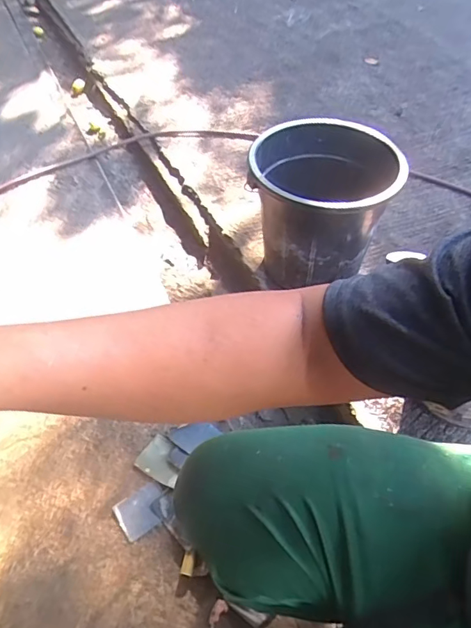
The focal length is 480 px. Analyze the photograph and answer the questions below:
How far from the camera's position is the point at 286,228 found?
92.8cm

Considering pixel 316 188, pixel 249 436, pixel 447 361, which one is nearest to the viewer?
pixel 447 361

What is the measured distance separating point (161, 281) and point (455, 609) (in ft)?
3.107

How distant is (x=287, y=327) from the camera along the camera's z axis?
34.4 centimetres

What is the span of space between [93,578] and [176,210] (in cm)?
91.9

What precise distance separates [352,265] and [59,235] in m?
0.772

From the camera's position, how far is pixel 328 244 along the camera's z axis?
0.934 meters

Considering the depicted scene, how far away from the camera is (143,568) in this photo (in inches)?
29.92

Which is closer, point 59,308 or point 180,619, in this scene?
point 180,619

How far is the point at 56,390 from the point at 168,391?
69mm

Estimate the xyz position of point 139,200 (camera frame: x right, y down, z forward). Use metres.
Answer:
(-0.282, -0.334, 1.435)

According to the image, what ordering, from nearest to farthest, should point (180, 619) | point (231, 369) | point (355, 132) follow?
point (231, 369) → point (180, 619) → point (355, 132)

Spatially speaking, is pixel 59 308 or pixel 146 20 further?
pixel 146 20

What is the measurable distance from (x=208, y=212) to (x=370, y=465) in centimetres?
92.5

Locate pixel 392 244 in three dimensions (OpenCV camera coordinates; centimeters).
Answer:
(39.2, -17.4, 118.7)

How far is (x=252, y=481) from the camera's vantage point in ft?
1.563

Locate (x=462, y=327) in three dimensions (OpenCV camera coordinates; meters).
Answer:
(0.131, 0.008, 0.273)

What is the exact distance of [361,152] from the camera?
3.331 feet

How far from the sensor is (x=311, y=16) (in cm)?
203.7

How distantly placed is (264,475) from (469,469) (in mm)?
222

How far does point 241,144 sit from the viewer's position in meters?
1.494

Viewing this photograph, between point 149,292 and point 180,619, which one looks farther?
point 149,292

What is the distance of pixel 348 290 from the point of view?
339mm
